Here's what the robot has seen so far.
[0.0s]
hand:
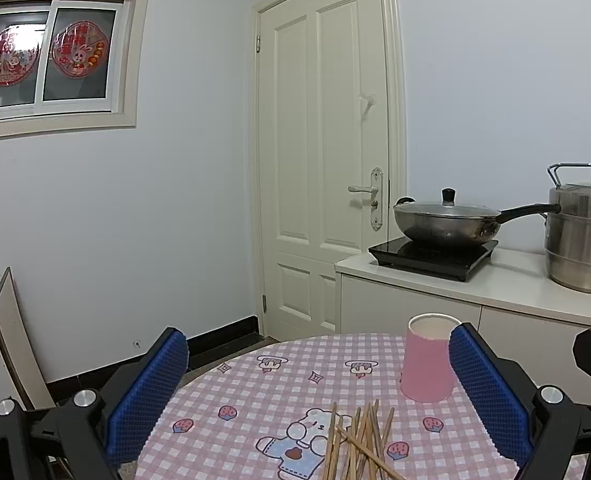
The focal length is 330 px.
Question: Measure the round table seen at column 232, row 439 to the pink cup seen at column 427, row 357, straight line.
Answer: approximately 27cm

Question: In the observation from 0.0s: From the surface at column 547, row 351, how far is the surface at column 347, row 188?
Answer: approximately 106cm

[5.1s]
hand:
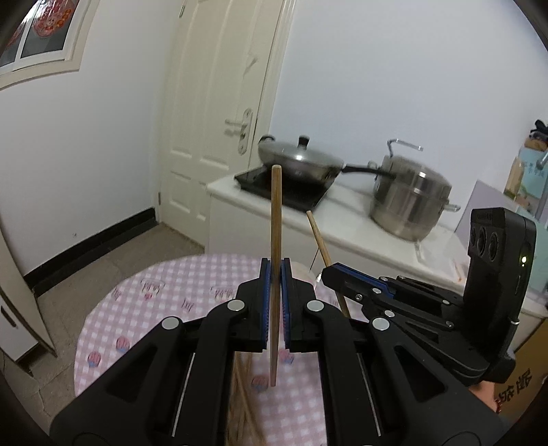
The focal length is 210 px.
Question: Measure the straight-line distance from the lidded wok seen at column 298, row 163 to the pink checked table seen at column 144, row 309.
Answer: approximately 55cm

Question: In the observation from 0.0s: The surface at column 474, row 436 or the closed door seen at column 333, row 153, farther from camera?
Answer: the closed door seen at column 333, row 153

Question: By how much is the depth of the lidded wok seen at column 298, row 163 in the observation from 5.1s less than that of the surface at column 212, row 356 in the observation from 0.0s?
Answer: 114cm

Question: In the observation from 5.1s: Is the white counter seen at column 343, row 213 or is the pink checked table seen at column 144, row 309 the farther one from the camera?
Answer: the white counter

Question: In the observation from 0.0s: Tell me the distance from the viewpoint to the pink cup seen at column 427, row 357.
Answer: approximately 38cm

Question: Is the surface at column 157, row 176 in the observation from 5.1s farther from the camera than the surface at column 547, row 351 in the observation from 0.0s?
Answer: yes

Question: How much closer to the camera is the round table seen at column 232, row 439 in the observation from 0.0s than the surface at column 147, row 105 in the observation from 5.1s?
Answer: 86cm

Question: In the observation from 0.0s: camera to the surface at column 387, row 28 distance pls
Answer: approximately 109cm

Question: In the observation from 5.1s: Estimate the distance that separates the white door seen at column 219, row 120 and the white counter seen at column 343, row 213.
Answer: approximately 87cm

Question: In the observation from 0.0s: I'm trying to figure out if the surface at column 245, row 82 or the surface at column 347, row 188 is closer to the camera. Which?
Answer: the surface at column 347, row 188

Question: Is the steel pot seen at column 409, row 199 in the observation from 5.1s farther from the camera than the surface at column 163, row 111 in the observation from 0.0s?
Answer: no

